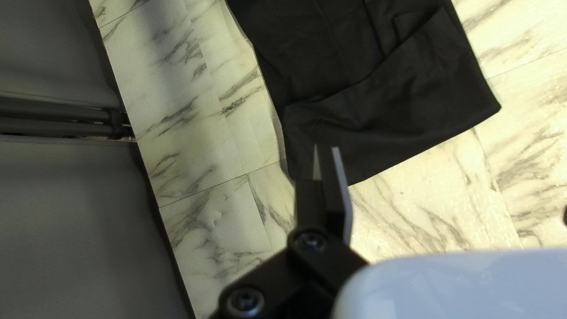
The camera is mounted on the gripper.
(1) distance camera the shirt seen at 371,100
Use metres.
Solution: 0.528 metres
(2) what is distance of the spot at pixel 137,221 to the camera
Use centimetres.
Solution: 61.9 centimetres
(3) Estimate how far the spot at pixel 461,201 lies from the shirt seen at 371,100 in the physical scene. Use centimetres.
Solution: 17.1 centimetres
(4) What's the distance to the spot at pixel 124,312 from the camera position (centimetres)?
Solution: 53.1 centimetres
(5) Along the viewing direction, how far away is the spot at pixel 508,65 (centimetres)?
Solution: 50.7 centimetres
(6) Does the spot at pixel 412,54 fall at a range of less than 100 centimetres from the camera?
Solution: yes
